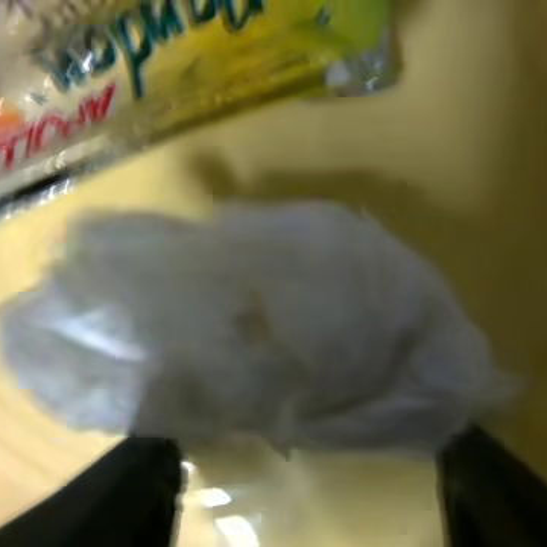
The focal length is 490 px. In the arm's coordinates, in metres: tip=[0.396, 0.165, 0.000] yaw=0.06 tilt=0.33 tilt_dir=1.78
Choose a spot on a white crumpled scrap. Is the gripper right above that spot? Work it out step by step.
White crumpled scrap: pixel (265, 328)
Going straight down, the gripper lands at: (304, 452)
Error right in the picture ~ -0.006 m
Error up in the picture ~ 0.025 m
Picture right, in the arm's axes = (cos(yaw), sin(yaw)) = (cos(0.06), sin(0.06)) = (0.998, 0.060)
Picture up, in the arm's axes = (-sin(yaw), cos(yaw)) = (-0.060, 0.998)
Move = error right * picture right + error up * picture up = -0.006 * (0.998, 0.060) + 0.025 * (-0.060, 0.998) = (-0.007, 0.025) m
Target = tip + move = (0.396, 0.165) + (-0.007, 0.025) = (0.389, 0.190) m
Length of the move = sqrt((-0.007)**2 + 0.025**2) = 0.026 m
Lined up (within 0.02 m)? 0.026 >= 0.02, so no
